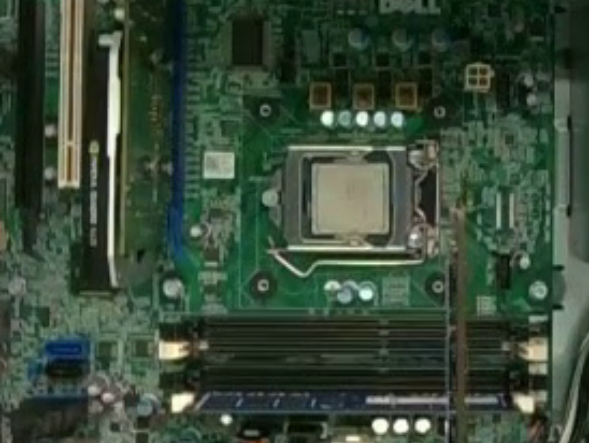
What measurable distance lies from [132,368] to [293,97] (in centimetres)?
13.4

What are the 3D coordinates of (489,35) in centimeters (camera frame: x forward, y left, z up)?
(35.8, -8.4, 8.0)

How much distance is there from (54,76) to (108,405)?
0.464 feet

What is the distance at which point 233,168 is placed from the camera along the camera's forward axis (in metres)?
0.371

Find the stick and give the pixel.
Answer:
[458, 364]

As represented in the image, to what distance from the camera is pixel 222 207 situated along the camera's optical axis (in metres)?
0.372

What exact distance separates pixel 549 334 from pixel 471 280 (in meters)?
0.041

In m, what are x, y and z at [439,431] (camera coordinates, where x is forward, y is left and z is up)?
(0.359, -0.061, -0.088)

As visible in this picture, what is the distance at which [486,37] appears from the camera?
0.358m

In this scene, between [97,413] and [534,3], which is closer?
[534,3]

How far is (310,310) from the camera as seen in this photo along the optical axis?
0.369 meters

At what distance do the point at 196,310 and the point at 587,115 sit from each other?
0.601ft

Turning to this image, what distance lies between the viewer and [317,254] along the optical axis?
36.8 centimetres

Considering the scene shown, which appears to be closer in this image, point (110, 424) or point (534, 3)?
point (534, 3)

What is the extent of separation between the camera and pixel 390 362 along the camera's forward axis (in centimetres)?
36.3

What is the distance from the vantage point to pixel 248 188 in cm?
37.1

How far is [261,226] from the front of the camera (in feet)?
1.216
